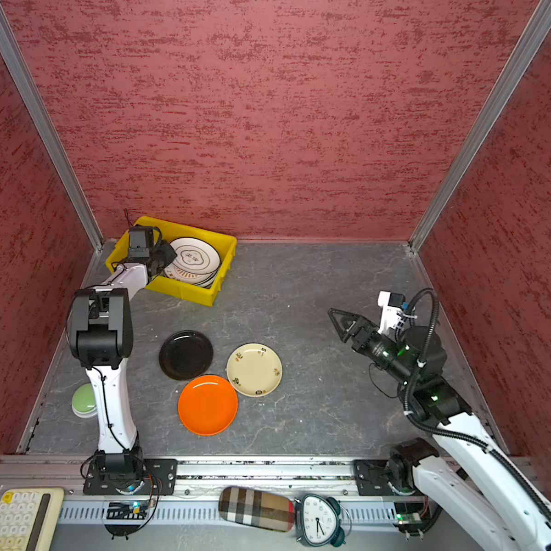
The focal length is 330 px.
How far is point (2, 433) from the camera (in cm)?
78.0
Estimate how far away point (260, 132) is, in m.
0.950
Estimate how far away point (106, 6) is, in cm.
72.9
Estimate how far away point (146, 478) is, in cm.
74.3
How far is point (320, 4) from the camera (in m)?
0.724
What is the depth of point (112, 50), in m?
0.796
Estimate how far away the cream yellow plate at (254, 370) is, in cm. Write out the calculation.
Opposite edges: (254, 342), (254, 397)
Physical size ~ 15.1 cm
Size in the image = 397 - 342 = 55 px
Distance = focal length * physical size / size in the image = 330 * 15.1 / 55 = 90.6 cm
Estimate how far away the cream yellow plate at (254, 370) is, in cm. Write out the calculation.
Opposite edges: (225, 370), (283, 370)
Physical size ~ 15.9 cm
Size in the image = 283 - 225 = 58 px
Distance = focal length * physical size / size in the image = 330 * 15.9 / 58 = 90.5 cm
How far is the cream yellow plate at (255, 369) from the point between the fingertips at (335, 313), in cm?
29.5
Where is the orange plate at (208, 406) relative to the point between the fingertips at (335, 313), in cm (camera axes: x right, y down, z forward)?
-29.9, 24.5, 9.0
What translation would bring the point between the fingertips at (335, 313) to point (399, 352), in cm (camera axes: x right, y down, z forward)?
7.3, 5.1, -15.2
